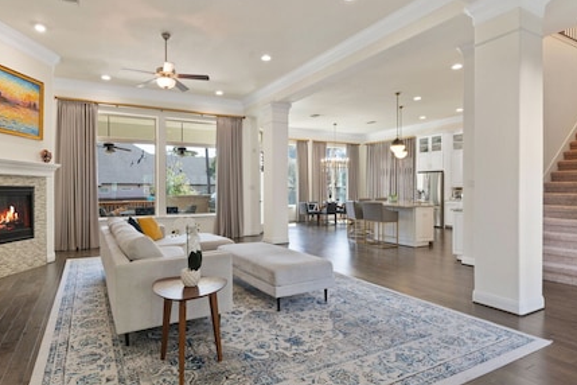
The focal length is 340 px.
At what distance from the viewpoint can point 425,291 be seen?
4020mm

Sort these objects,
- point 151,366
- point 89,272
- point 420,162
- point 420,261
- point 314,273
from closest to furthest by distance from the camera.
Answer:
point 151,366, point 314,273, point 89,272, point 420,261, point 420,162

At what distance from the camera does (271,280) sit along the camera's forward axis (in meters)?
3.25

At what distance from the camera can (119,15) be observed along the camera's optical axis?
3.77 metres

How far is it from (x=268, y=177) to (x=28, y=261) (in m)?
4.40

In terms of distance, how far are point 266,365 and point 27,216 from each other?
4.36 m

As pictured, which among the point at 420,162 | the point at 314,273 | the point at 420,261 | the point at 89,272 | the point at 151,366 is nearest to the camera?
the point at 151,366

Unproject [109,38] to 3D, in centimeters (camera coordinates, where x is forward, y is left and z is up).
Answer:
(432, 244, 209)

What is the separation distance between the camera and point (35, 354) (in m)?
2.24

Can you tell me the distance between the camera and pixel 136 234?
2.80m

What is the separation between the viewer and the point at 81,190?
19.7 feet

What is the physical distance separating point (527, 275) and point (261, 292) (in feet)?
8.24

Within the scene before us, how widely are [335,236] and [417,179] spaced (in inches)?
170

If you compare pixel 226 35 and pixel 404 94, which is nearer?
pixel 226 35

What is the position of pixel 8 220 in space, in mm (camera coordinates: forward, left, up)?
(4205, 3805, -375)

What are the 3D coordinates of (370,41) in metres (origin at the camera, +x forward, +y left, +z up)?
(4.61, -1.04, 1.99)

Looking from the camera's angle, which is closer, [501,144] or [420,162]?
[501,144]

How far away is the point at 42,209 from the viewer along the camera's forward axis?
4722 millimetres

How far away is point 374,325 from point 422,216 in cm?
440

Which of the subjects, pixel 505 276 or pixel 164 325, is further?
pixel 505 276

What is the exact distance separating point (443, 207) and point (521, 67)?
297 inches

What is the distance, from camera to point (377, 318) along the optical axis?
3.15 m

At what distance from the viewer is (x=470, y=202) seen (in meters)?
5.08
